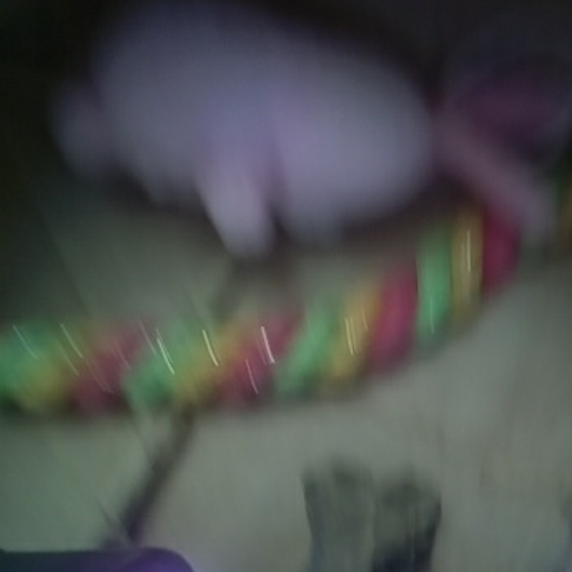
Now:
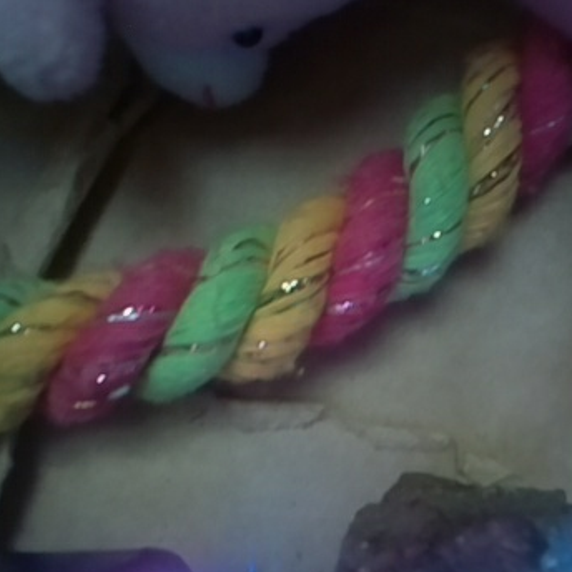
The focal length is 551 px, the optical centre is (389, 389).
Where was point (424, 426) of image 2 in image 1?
[425, 424]
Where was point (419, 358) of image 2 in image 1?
[424, 384]
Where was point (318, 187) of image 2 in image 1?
[372, 285]
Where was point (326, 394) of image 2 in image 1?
[370, 402]
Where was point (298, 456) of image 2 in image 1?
[351, 436]
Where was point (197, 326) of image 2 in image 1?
[308, 366]
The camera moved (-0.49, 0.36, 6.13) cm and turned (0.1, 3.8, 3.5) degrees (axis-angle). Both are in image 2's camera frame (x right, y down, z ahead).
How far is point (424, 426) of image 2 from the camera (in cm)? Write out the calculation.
In image 1: (425, 424)
Lens distortion: small
With the camera's turn undone = (425, 424) rotated by (-0.1, -3.8, -3.5) degrees = (391, 424)
Disparity in x = 391 − 424 = -33 px
Pixels from centre = 391 − 389 = 2 px
Depth = (focal length × move right − pixels from centre × move ahead) / disparity = (551 × (-0.49) − 2 × 6.13) / (-33) = (-269.99 − 12.26) / (-33) = -282.25 / (-33) = 8.6 cm
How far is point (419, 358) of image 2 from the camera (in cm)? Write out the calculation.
In image 1: (424, 384)
Lens distortion: small
With the camera's turn undone = (424, 384) rotated by (-0.1, -3.8, -3.5) degrees = (387, 384)
Disparity in x = 387 − 419 = -32 px
Pixels from centre = 387 − 389 = -2 px
Depth = (focal length × move right − pixels from centre × move ahead) / disparity = (551 × (-0.49) − (-2) × 6.13) / (-32) = (-269.99 − (-12.26)) / (-32) = -257.73 / (-32) = 8.1 cm
